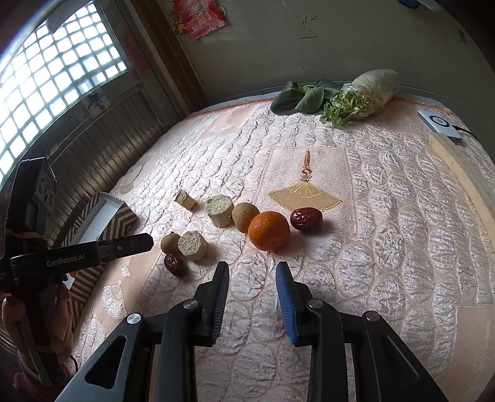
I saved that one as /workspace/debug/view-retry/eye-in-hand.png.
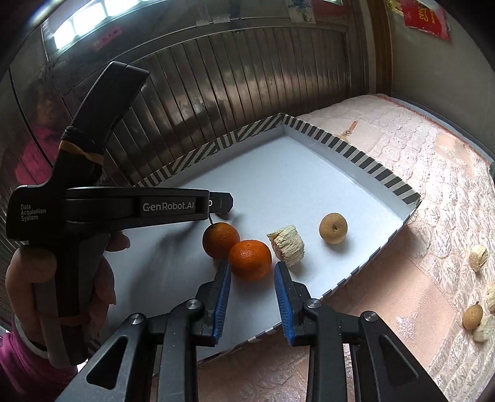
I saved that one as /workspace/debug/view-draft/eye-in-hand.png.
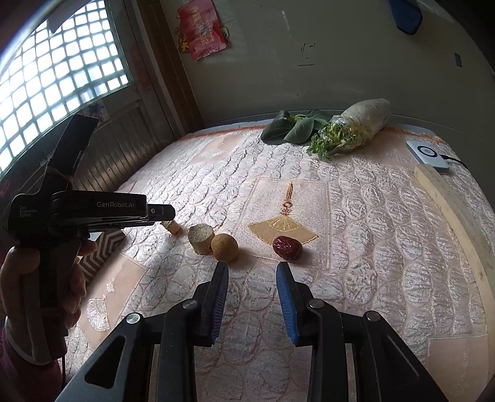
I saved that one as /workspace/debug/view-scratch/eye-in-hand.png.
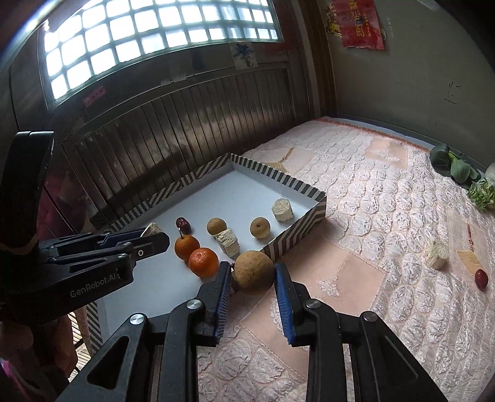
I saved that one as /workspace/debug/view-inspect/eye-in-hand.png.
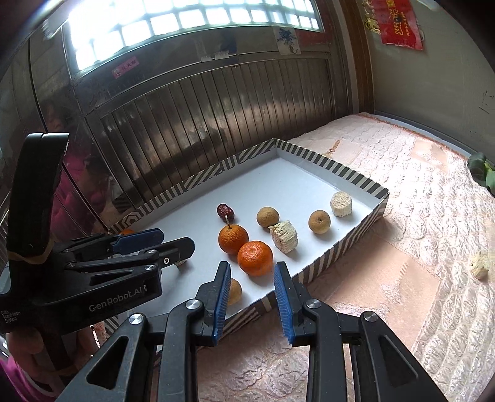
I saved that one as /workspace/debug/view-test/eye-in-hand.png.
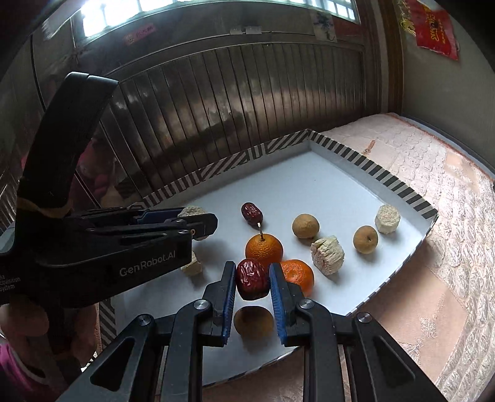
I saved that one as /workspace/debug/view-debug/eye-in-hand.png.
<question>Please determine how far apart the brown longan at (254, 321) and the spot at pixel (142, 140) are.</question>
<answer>279 mm</answer>
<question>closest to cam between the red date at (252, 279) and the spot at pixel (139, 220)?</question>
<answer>The red date at (252, 279)</answer>
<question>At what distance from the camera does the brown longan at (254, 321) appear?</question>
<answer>109 mm</answer>
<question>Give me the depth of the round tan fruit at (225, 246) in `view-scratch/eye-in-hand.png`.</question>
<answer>174 mm</answer>
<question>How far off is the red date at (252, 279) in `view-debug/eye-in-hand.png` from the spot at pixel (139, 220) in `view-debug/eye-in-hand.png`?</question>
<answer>106 mm</answer>
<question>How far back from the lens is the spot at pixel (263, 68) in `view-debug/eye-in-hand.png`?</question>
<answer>257 mm</answer>
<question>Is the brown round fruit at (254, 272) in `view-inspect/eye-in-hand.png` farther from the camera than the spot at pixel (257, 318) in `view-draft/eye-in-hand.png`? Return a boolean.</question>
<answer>False</answer>
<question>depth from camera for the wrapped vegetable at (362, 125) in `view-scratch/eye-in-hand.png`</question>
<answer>240 mm</answer>
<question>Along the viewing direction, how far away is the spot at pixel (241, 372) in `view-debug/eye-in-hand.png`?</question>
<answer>106 mm</answer>
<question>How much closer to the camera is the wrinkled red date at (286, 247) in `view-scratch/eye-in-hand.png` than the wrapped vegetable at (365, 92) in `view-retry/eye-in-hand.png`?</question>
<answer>35 mm</answer>
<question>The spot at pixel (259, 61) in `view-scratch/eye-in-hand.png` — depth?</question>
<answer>471 mm</answer>
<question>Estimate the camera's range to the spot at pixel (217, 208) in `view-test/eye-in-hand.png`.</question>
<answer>249 mm</answer>
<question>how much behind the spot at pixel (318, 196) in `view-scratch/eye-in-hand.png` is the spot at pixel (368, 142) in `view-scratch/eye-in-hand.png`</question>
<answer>46 mm</answer>
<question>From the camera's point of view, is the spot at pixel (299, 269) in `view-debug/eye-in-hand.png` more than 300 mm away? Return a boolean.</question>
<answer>False</answer>
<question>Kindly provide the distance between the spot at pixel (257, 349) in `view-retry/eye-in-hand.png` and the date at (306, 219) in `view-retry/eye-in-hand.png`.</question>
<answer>108 mm</answer>
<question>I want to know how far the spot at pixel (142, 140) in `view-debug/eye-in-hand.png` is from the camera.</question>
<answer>239 mm</answer>
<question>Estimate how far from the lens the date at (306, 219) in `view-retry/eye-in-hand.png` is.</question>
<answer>150 mm</answer>
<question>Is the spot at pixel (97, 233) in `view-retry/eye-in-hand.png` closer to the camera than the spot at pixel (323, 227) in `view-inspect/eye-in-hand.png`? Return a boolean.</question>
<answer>False</answer>
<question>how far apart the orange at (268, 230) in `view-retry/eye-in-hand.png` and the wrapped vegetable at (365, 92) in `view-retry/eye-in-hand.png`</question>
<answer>260 mm</answer>
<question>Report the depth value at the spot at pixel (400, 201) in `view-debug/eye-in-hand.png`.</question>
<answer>160 mm</answer>
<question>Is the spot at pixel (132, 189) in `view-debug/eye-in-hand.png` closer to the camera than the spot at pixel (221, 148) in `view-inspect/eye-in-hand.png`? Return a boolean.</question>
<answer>True</answer>
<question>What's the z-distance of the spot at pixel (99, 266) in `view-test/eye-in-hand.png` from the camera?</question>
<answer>85 mm</answer>
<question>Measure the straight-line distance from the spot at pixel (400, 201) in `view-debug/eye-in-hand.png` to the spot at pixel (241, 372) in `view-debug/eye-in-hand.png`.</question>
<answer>223 mm</answer>
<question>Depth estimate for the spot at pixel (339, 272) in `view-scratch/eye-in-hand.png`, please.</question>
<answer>147 mm</answer>
